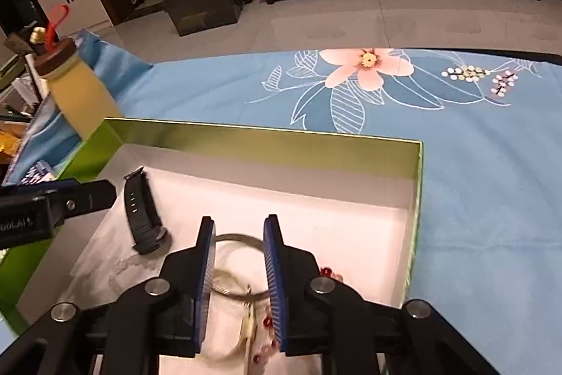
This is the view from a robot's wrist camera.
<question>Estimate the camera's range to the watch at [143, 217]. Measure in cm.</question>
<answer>24.5cm</answer>
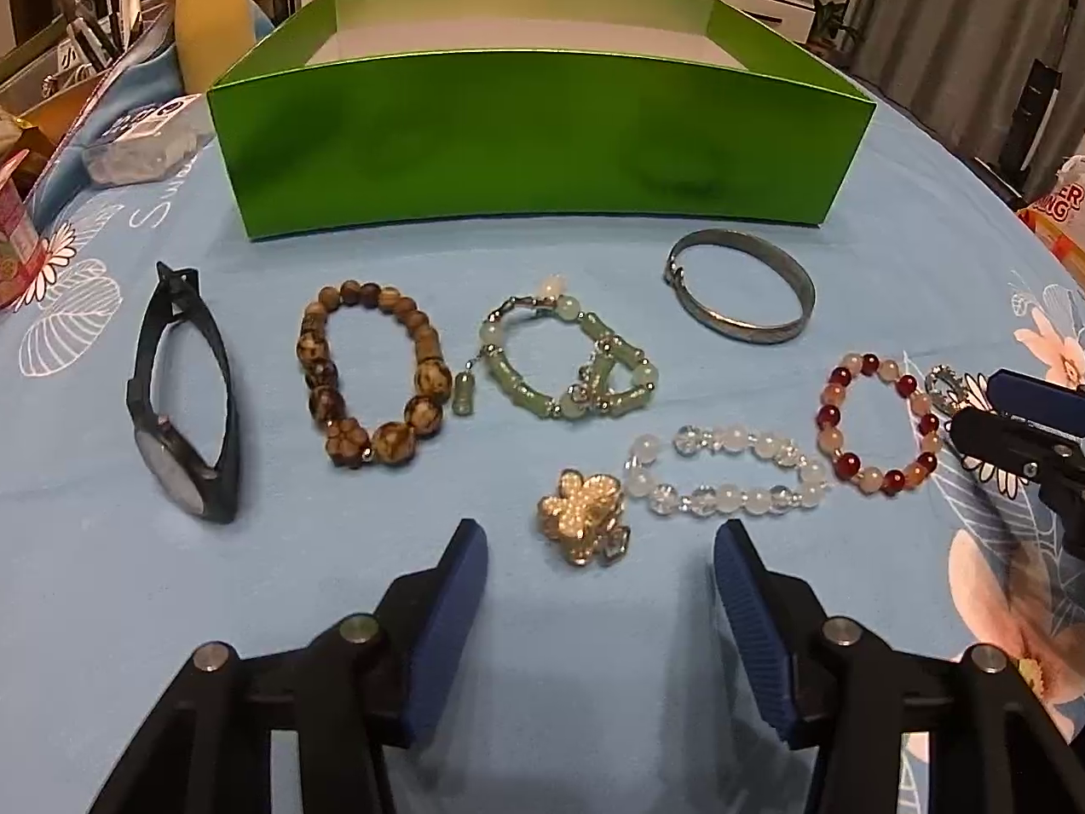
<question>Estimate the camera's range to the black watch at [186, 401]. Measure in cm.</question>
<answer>13.4cm</answer>
